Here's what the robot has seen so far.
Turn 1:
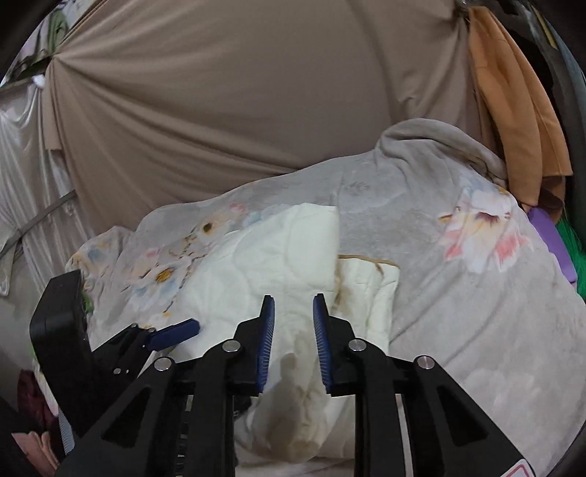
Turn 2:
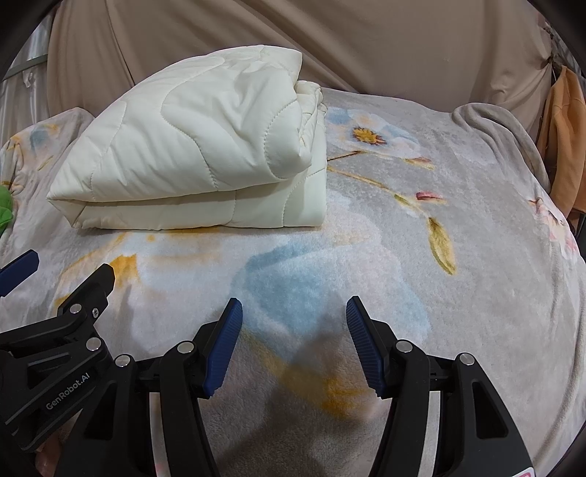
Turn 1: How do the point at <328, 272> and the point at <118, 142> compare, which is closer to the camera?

The point at <328, 272> is nearer.

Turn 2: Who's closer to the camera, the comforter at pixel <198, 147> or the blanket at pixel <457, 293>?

The nearer one is the comforter.

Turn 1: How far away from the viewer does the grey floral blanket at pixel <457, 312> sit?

Approximately 8.8 inches.

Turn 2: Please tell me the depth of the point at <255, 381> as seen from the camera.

The camera is 3.6 inches from the point at <255, 381>.

